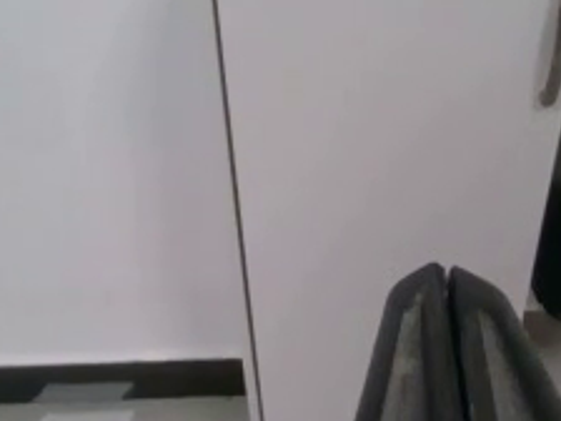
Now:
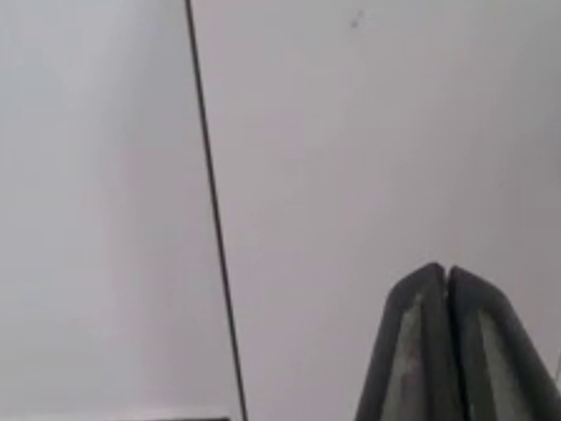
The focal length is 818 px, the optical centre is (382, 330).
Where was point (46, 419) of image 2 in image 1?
[69, 358]
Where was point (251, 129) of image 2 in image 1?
[260, 48]
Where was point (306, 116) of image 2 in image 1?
[307, 36]
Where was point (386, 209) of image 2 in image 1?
[377, 124]
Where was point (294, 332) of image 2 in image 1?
[296, 241]
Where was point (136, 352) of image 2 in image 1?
[151, 292]
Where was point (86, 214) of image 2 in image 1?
[109, 155]
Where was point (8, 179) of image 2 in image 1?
[40, 121]
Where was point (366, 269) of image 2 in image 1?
[360, 181]
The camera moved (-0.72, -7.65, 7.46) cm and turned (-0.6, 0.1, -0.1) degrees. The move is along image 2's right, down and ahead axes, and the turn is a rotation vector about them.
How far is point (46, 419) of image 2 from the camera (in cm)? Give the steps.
In image 1: (69, 358)
Lens distortion: small
With the camera's turn undone = (69, 358) rotated by (0.6, -0.1, 0.1) degrees = (67, 349)
Shift in y = 349 − 419 = -70 px
Pixels from centre = 349 − 330 = 19 px
Depth = (focal length × move down − pixels from centre × move ahead) ÷ shift = (818 × (-7.65) − 19 × 7.46) ÷ (-70) = (-6257.7 − 141.74) ÷ (-70) = -6399.44 ÷ (-70) = 91.4 cm
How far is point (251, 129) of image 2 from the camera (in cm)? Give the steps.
In image 1: (260, 48)
Lens distortion: small
With the camera's turn undone = (260, 48) rotated by (0.6, -0.1, 0.1) degrees = (259, 38)
Shift in y = 38 − 129 = -91 px
Pixels from centre = 38 − 330 = -292 px
Depth = (focal length × move down − pixels from centre × move ahead) ÷ shift = (818 × (-7.65) − (-292) × 7.46) ÷ (-91) = (-6257.7 − (-2178.32)) ÷ (-91) = -4079.38 ÷ (-91) = 44.8 cm
